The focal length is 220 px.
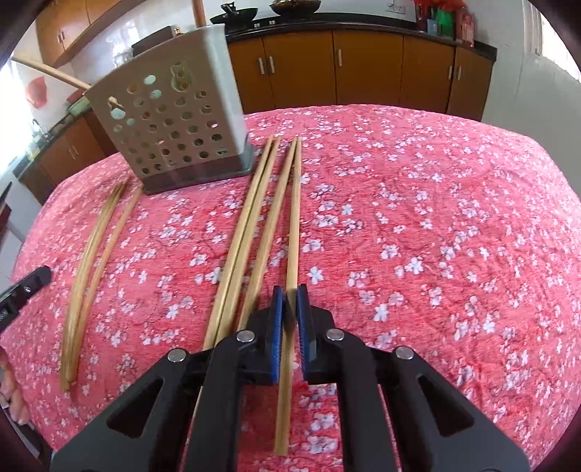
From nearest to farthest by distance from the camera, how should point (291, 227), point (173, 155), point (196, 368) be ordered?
point (196, 368) → point (291, 227) → point (173, 155)

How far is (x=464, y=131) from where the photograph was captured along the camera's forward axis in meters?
0.231

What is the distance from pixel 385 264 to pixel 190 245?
0.139 meters

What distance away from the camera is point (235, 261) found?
0.144 metres

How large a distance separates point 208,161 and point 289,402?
198 mm

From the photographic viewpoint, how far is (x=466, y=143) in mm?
211

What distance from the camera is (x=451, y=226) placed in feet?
0.462

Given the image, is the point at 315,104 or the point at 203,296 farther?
the point at 315,104

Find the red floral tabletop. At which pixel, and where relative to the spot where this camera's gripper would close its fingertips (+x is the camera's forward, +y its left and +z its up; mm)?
(435, 236), offset (8, -104, 36)

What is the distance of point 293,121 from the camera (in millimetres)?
260

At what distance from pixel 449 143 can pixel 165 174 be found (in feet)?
1.079

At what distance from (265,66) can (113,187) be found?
1.150m

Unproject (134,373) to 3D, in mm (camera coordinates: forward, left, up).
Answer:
(101, 104, -93)

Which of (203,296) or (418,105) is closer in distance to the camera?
(203,296)

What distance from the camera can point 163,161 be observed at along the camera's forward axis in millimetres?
184

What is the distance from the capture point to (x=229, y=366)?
60 mm

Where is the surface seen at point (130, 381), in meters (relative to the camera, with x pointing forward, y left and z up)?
(0.097, 0.107, -0.098)

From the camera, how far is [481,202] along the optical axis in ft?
0.497
